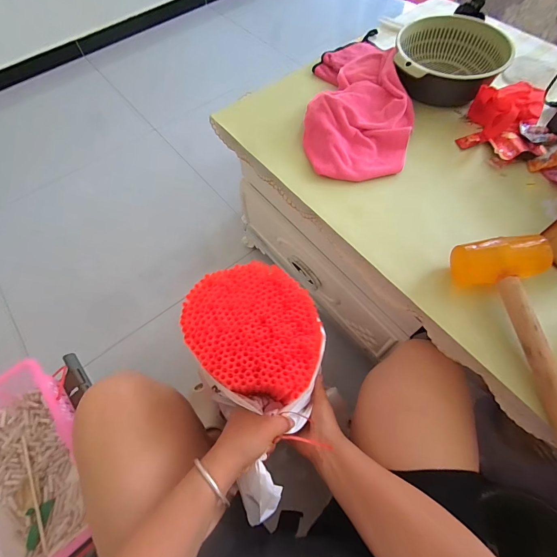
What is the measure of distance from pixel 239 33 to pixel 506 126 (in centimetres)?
216.5

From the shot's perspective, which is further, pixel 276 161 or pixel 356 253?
pixel 276 161

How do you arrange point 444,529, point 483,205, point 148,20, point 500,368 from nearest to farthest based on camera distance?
point 444,529 → point 500,368 → point 483,205 → point 148,20

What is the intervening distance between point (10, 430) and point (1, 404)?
5.4 cm

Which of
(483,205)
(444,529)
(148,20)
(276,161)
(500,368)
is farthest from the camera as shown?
(148,20)

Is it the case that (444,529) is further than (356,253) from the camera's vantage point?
No

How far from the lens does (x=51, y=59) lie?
5.729ft

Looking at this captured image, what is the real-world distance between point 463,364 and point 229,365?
0.354 meters

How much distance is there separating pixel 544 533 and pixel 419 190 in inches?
23.96

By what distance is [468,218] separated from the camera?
0.550 m

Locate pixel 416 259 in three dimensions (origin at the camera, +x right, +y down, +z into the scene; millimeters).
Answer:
(222, -31, 522)

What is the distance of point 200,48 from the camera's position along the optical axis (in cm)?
212.0

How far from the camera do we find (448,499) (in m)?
0.585

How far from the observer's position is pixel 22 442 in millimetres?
599

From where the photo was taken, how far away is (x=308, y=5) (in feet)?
7.079

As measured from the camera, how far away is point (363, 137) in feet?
2.071

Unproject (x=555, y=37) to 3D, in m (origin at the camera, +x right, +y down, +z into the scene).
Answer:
(0.936, -0.814, 1.102)

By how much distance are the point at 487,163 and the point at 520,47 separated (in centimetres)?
41.9

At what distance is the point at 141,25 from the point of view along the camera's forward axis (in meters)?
1.967

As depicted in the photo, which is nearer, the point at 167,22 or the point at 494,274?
the point at 494,274

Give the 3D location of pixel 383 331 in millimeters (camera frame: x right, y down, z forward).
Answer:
(221, 113, 686)

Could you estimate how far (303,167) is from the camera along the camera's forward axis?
0.619 m

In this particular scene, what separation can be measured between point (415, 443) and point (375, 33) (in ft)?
3.112
